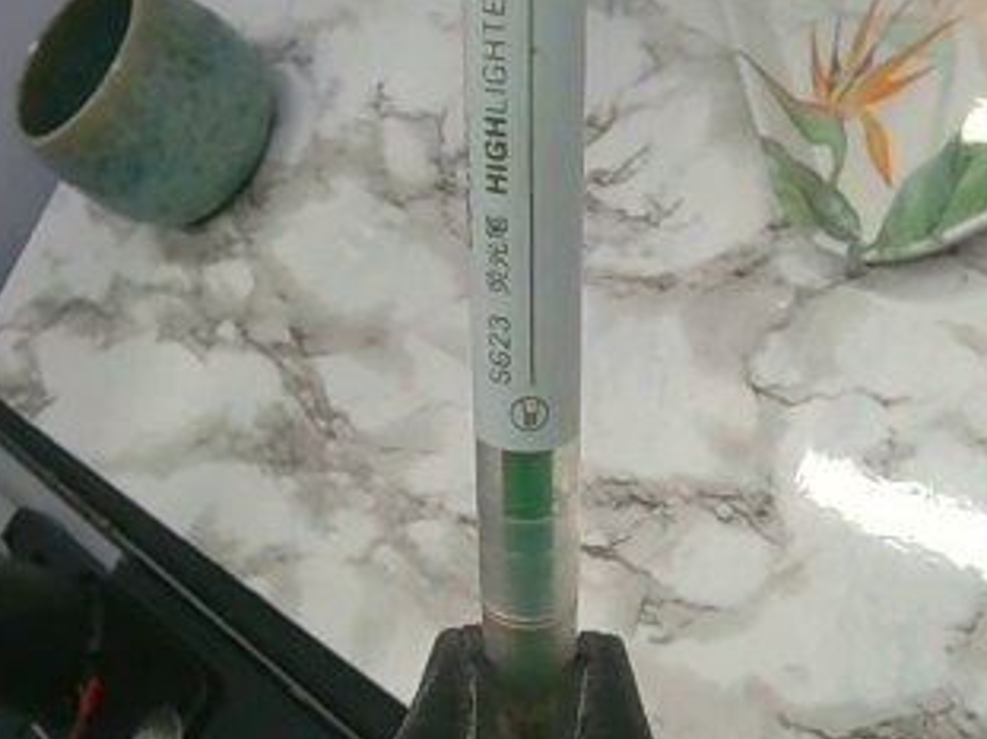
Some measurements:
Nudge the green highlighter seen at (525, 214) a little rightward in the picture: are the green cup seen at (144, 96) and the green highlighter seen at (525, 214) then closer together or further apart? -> further apart
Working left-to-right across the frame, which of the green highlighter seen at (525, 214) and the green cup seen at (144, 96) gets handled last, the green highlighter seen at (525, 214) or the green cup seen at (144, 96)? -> the green highlighter
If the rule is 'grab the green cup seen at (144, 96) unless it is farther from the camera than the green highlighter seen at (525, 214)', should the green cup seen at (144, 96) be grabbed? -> no
